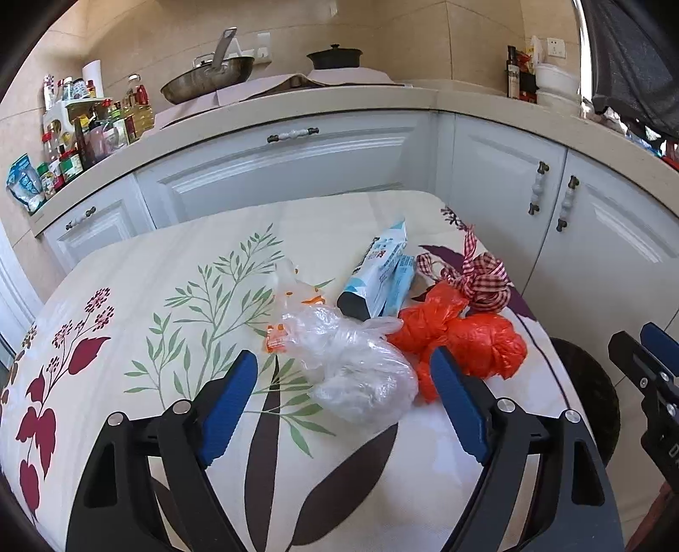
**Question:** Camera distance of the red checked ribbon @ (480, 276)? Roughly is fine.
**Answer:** 6 inches

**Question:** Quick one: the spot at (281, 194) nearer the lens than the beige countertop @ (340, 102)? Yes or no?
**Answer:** no

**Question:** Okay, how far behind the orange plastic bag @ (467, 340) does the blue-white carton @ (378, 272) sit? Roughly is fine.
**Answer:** 3 inches

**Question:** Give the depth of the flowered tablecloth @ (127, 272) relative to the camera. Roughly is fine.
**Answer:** 11 inches

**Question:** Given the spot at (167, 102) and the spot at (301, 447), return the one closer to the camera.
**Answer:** the spot at (301, 447)

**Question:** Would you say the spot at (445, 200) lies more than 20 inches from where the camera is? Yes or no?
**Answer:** yes

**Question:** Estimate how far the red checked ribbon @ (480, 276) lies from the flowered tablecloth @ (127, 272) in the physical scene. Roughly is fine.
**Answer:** 17 inches

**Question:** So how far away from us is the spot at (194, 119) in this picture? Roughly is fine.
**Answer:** 16 inches

